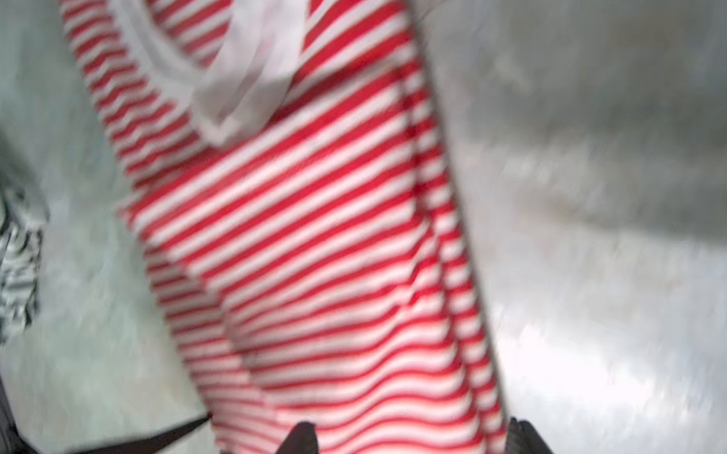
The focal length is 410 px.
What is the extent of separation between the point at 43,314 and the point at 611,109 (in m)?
0.473

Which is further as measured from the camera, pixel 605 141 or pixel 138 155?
pixel 138 155

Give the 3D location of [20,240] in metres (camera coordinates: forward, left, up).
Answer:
(0.355, 0.274, -0.010)

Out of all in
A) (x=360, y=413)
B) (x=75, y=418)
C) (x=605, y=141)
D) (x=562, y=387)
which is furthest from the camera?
(x=75, y=418)

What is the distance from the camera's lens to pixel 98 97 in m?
0.241

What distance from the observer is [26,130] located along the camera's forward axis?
0.309 metres

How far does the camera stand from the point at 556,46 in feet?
0.361

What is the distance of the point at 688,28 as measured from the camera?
0.093 meters

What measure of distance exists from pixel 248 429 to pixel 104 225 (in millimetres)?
157

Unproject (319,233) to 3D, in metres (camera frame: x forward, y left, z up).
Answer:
(0.161, 0.016, -0.002)

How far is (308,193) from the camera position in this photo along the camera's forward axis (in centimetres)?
15.9

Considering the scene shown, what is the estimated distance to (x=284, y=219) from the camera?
16.8 cm

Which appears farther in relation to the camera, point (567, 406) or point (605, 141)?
point (567, 406)

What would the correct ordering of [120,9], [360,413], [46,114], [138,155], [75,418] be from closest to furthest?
[360,413] < [120,9] < [138,155] < [46,114] < [75,418]

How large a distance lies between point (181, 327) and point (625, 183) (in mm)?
236

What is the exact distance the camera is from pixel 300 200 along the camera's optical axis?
161 mm

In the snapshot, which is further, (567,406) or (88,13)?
(88,13)

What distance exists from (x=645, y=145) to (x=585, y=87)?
0.072 ft

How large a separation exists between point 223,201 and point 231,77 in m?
0.049

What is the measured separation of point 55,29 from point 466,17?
0.250 metres

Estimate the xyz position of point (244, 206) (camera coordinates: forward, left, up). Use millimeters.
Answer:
(177, 49, 8)

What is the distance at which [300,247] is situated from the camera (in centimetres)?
16.8

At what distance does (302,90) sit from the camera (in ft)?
0.504
